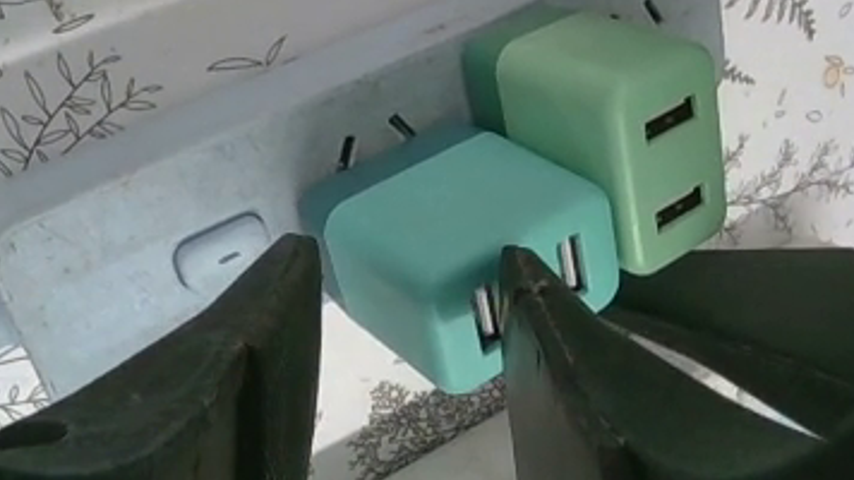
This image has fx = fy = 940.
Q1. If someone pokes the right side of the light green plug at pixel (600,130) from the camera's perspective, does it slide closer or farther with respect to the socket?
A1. closer

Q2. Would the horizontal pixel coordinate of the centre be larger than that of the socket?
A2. yes

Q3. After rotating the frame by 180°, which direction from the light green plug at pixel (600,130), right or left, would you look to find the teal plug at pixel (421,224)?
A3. right

